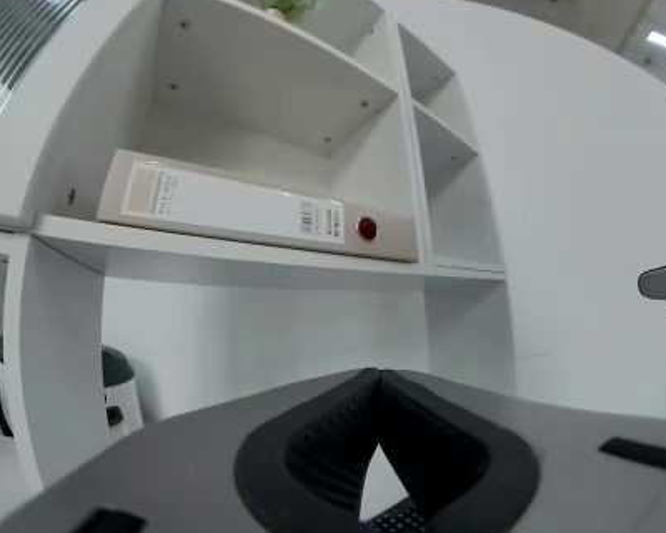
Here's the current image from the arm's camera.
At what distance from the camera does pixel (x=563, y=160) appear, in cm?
~56.3 centimeters.

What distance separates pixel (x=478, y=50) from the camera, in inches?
~31.0 inches.

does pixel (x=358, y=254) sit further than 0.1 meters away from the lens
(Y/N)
Y.

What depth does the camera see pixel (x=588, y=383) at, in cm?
~47.7 centimeters.

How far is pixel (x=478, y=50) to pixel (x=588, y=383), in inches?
~54.8 inches.

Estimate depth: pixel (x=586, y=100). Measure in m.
~0.483 meters.

